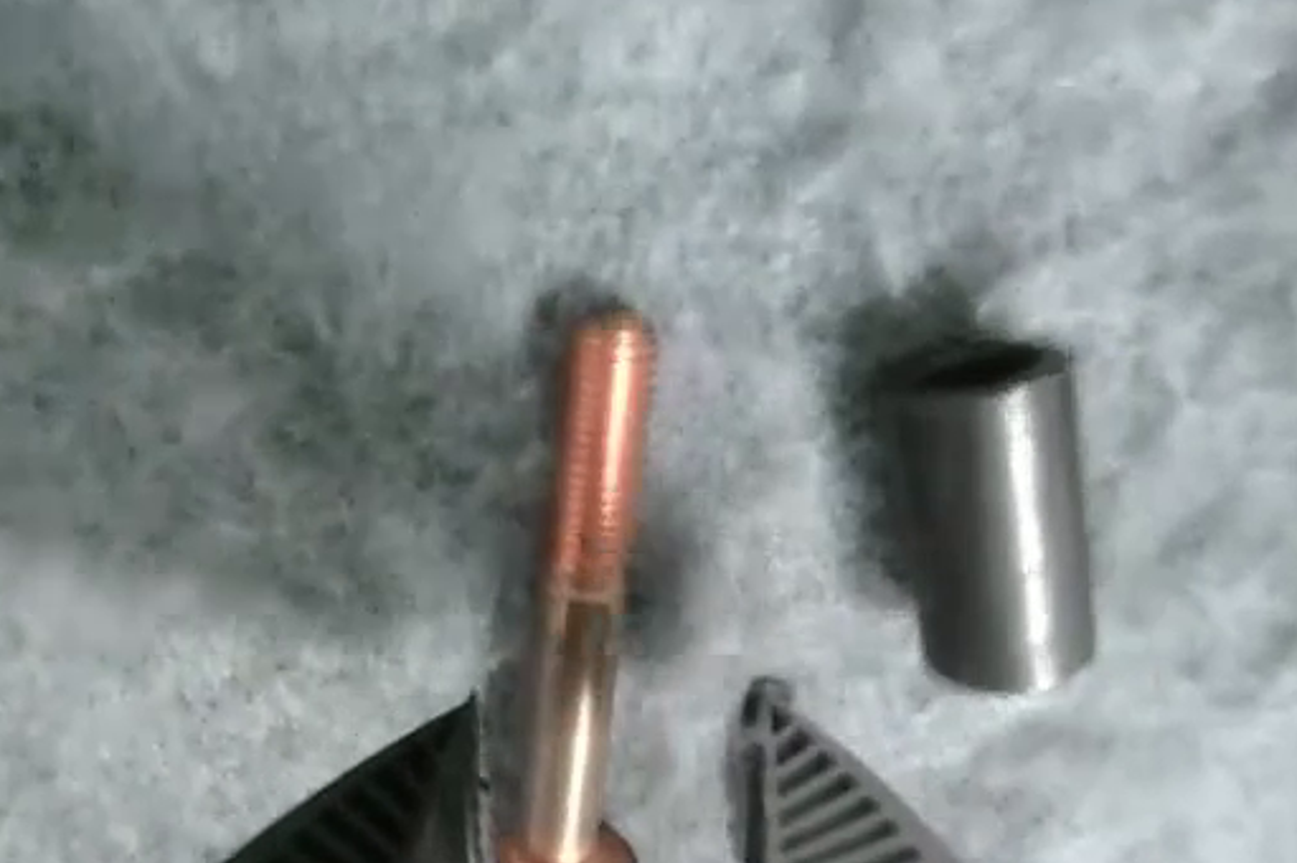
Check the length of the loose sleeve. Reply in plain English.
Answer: The longest side of the loose sleeve is approximately 3.6 centimeters.
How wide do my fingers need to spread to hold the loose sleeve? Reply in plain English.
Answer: The breadth of the loose sleeve is about 1.7 centimeters.
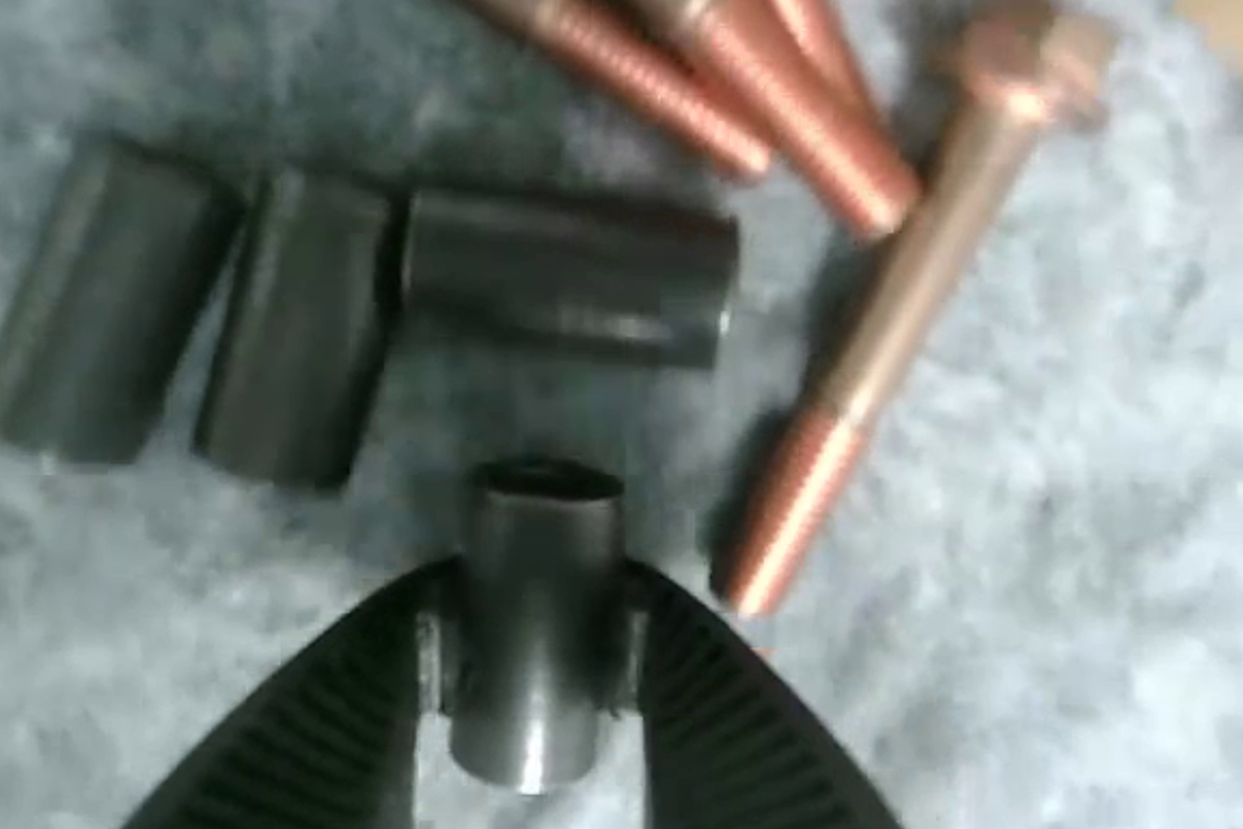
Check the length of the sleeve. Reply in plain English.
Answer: The longest side of the sleeve is approximately 3.7 centimeters.
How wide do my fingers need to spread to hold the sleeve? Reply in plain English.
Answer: The breadth of the sleeve is about 1.8 centimeters.
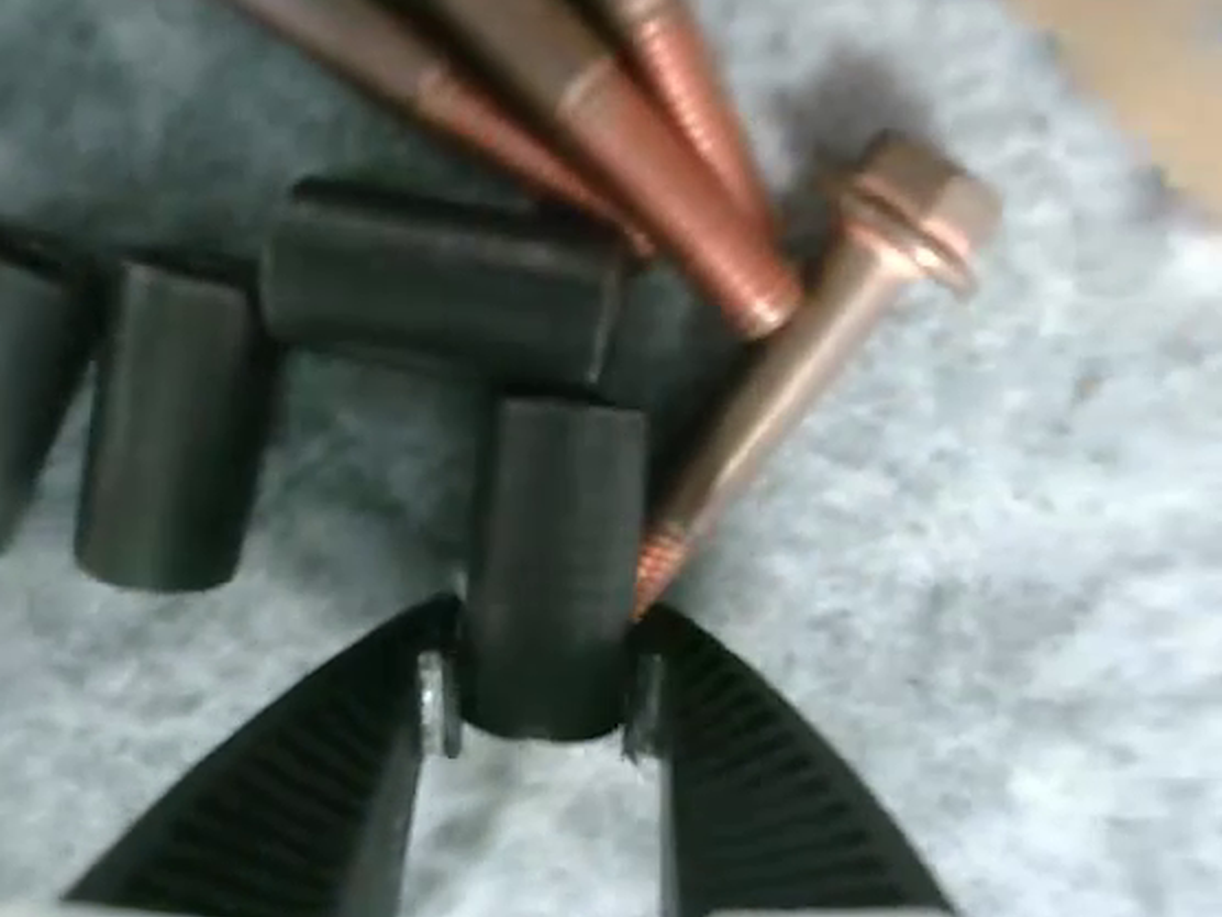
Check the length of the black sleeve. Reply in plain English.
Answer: The longest side of the black sleeve is approximately 3.4 centimeters.
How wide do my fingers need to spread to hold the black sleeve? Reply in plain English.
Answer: The breadth of the black sleeve is about 1.6 centimeters.
